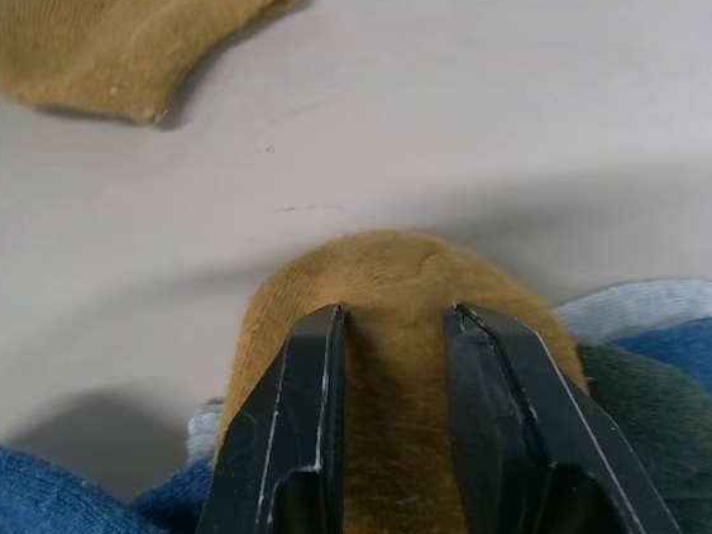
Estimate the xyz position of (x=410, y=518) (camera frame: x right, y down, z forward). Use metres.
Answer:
(0.009, 0.042, 0.083)

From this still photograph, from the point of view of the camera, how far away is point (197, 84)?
6.22 inches

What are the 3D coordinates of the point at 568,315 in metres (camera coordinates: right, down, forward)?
(0.057, 0.013, 0.133)

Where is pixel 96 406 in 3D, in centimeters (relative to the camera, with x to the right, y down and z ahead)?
(-6.5, 3.5, 12.2)

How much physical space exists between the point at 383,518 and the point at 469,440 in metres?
0.022

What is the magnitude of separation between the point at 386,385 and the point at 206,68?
0.121 meters

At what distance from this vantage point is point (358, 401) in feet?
0.306

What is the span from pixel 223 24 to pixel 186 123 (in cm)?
3.4

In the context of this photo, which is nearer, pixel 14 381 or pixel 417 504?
pixel 417 504

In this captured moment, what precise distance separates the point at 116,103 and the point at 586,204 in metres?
0.143

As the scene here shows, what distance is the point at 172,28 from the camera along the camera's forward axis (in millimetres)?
150

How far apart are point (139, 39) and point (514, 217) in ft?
0.404

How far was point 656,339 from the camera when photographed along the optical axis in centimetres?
12.0

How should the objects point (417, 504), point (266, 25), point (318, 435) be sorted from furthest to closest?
1. point (266, 25)
2. point (417, 504)
3. point (318, 435)

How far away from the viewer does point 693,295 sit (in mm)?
136

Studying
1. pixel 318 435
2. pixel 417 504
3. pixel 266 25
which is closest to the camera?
pixel 318 435

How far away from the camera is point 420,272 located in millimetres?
104

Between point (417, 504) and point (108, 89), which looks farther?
point (108, 89)

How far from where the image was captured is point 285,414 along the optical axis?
0.213ft

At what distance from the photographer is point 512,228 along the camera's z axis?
0.148 m

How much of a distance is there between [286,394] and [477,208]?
10.1 cm

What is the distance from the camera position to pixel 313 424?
0.064 m

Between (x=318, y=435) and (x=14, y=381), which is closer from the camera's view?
(x=318, y=435)
